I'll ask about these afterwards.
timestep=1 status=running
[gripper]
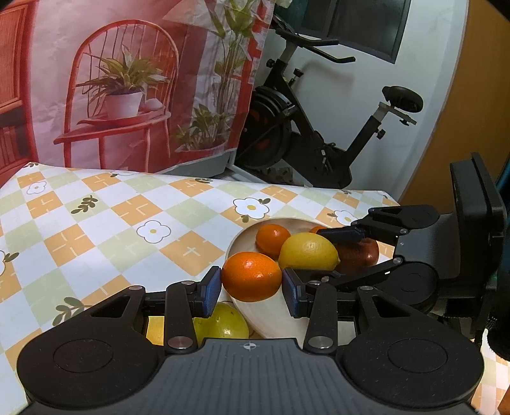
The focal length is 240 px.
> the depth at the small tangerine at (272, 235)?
27.7 cm
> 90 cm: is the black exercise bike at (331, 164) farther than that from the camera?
yes
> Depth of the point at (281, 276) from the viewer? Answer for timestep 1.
14.3 cm
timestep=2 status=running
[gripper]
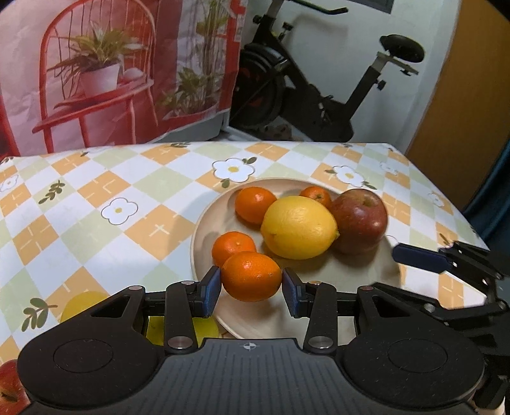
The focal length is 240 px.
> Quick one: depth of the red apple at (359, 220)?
19.7 cm
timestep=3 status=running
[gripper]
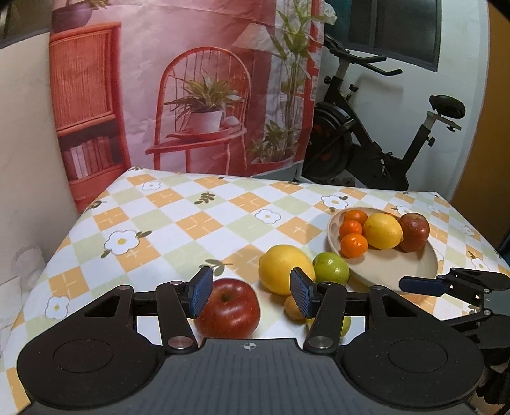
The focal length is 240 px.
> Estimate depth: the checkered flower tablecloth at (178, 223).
36.4 cm
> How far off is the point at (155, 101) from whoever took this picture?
65.6 cm
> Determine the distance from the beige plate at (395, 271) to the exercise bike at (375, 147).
91.9 cm
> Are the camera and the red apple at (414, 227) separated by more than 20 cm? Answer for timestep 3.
yes
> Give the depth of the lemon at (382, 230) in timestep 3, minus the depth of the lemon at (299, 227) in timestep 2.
12.5 cm
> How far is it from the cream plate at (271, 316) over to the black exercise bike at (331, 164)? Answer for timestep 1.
108.7 cm
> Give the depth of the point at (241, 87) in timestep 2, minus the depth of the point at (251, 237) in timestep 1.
88.6 cm
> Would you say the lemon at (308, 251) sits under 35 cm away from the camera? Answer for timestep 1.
yes
